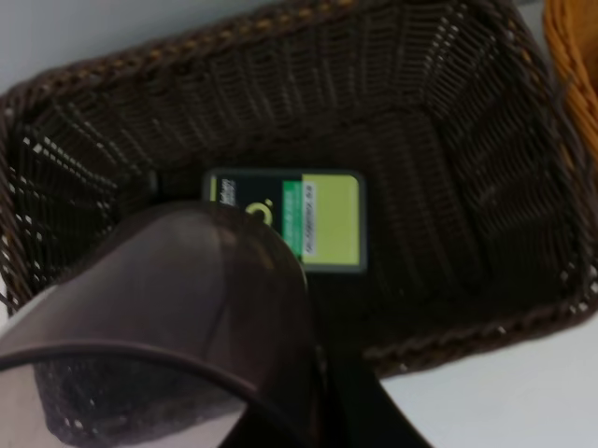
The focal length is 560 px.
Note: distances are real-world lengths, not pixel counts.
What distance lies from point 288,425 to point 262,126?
1.009 feet

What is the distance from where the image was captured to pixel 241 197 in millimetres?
339

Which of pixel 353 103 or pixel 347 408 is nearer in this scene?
pixel 347 408

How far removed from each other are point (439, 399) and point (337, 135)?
18.7 centimetres

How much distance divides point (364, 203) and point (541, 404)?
0.567 feet

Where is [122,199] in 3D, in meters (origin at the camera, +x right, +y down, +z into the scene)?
(-0.121, -0.019, 0.381)

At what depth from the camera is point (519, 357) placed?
371 mm

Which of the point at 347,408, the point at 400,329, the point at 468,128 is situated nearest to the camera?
the point at 347,408

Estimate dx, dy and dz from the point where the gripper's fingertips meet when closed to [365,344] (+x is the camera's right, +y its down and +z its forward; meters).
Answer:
(0.031, 0.034, 0.188)

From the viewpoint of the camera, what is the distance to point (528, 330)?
28.2cm

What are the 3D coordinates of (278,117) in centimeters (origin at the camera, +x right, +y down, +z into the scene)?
(-1.7, -7.5, 38.0)

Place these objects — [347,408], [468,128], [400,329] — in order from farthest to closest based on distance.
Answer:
1. [468,128]
2. [400,329]
3. [347,408]

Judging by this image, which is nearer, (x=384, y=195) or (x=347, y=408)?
(x=347, y=408)

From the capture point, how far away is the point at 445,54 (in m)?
0.360

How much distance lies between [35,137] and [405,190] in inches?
9.07

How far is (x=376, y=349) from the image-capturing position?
295 mm

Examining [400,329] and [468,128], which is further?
[468,128]

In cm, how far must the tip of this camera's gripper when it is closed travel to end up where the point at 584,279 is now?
21.2

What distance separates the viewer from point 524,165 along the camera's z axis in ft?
1.080

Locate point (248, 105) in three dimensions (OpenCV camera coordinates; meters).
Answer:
(-0.036, -0.080, 0.370)

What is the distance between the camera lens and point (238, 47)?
326mm

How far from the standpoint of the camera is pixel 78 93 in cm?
32.4

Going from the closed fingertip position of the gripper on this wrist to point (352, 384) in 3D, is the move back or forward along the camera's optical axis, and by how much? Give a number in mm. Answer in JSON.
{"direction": "back", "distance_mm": 23}

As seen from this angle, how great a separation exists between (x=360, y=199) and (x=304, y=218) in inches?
1.44

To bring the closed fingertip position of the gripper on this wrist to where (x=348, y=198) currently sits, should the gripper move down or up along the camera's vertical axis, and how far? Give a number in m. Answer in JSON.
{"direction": "up", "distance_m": 0.048}

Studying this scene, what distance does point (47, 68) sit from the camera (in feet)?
1.341

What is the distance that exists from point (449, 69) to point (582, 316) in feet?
0.567
